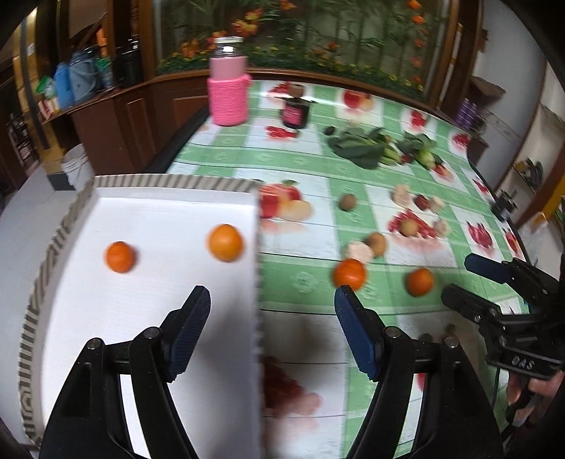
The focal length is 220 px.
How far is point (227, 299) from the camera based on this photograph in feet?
0.594

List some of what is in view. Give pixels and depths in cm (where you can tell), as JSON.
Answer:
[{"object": "dark jar", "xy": [295, 113], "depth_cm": 37.9}, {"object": "orange", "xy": [349, 274], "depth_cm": 18.3}, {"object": "counter", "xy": [300, 169], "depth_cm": 31.5}, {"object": "pink bottle", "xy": [229, 84], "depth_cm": 32.3}, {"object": "white tray", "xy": [159, 317]}]

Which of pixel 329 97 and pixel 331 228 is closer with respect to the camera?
pixel 331 228

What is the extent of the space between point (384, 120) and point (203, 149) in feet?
1.538

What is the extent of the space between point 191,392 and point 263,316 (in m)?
0.091

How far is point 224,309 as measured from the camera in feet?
0.573

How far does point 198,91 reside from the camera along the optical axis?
1.003 m

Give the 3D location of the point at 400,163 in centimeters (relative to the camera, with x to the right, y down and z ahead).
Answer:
(25.5, -13.5, 36.3)

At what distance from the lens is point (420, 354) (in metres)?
0.060

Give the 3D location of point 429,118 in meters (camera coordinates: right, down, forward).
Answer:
(0.454, -0.327, 0.444)

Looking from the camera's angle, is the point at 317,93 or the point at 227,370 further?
the point at 317,93

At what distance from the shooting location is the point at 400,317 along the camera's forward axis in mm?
180

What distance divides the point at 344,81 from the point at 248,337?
1.272 metres

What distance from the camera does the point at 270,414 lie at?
0.124 metres

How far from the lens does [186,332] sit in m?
0.080

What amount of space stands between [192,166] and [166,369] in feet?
0.973

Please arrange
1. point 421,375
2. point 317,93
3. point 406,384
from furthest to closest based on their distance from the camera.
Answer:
point 317,93, point 421,375, point 406,384

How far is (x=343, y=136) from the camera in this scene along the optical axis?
13.71 inches
